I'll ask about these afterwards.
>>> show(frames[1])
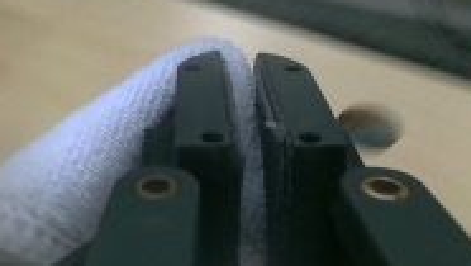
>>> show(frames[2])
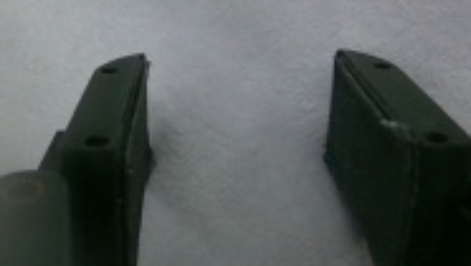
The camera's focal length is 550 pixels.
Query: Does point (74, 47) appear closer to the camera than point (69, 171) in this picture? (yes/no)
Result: No
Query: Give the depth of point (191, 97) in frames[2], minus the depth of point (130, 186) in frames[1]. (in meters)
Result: 0.075 m
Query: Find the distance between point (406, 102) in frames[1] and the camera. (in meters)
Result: 0.457 m
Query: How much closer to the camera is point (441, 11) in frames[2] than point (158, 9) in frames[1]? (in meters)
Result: 0.443 m
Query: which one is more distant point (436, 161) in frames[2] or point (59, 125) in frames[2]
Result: Point (59, 125) in frames[2]
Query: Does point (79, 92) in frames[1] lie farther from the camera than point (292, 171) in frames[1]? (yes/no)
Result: Yes
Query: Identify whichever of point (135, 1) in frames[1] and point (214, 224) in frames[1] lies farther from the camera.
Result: Point (135, 1) in frames[1]
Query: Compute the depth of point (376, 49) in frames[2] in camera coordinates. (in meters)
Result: 0.142 m
